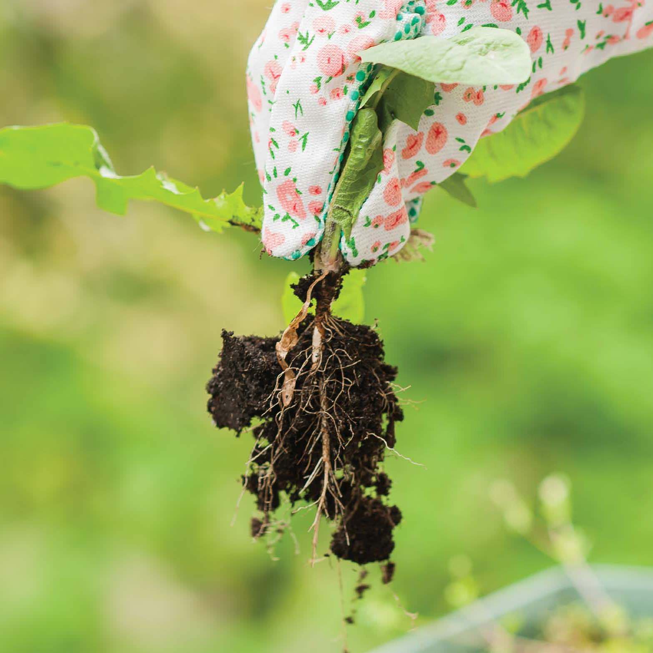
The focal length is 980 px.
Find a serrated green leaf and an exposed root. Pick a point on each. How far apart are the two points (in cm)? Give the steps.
Serrated green leaf: pixel (92, 162), depth ≈ 38.6 cm
Exposed root: pixel (315, 421), depth ≈ 37.2 cm
Gap in the image plane ≈ 13.3 cm
Depth gap = 38.6 − 37.2 = 1.4 cm
Total distance = √(gap in the image plane² + depth gap²) = √(13.3² + 1.4²) = 13.4 cm
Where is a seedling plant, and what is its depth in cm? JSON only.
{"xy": [324, 335], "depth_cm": 36.8}
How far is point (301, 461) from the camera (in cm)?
38.3
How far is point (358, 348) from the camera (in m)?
0.376
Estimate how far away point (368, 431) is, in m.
0.374
